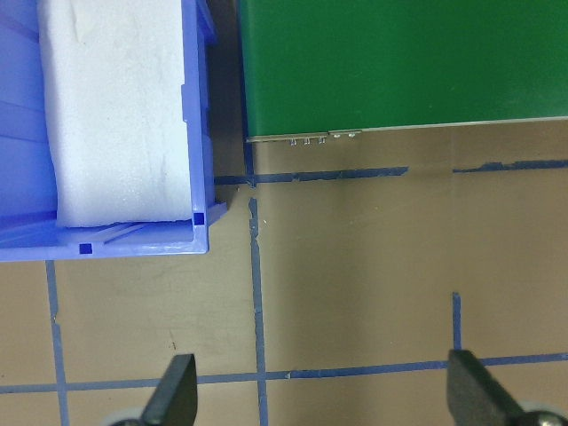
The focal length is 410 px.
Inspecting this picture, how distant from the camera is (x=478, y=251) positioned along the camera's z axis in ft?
1.612

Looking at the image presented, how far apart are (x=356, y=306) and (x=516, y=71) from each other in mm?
301

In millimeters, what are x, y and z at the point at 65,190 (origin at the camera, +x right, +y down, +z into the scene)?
(-234, -26, 436)

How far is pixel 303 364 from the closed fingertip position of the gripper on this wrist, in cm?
35.8

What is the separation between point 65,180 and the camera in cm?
43.5

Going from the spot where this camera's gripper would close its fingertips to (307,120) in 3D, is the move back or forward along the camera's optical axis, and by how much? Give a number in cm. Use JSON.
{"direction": "forward", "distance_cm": 24.0}

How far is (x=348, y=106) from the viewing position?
40.1cm

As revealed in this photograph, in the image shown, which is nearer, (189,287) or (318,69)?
(318,69)

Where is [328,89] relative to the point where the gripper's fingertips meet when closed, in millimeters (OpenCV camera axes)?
(29, -179, 239)

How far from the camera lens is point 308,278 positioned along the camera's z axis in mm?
488

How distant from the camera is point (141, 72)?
1.414ft

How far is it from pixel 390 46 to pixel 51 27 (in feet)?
1.141

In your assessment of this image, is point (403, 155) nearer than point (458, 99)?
No

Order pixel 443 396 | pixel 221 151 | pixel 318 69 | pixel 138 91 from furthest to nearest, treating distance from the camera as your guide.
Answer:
pixel 443 396 > pixel 221 151 > pixel 138 91 > pixel 318 69

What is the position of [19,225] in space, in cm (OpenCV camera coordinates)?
(-25.5, 1.1, 39.2)

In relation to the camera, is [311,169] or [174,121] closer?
[174,121]

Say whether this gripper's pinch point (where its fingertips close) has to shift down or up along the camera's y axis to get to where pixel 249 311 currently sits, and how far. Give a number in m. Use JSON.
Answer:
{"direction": "down", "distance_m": 0.058}

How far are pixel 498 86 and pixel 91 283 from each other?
487 mm

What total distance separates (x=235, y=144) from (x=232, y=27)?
128 mm

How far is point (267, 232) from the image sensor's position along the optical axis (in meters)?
0.481

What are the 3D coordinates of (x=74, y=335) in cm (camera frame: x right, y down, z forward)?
(-24.9, 14.2, 48.5)

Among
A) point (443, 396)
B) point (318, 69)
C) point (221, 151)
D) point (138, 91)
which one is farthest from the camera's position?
point (443, 396)

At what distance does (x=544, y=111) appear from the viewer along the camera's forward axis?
0.406 meters

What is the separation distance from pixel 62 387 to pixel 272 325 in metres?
0.261

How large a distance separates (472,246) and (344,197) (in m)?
0.164

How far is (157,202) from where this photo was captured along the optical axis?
443mm

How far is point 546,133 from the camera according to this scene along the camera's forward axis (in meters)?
0.482
